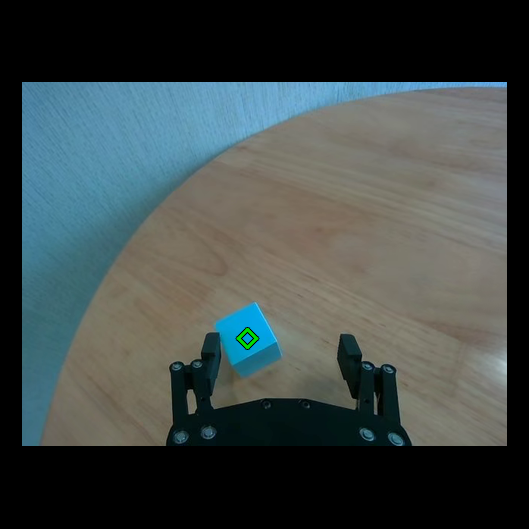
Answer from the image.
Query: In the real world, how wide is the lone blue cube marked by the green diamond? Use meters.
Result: about 0.030 metres
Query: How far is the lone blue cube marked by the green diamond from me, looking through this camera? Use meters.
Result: about 0.175 metres
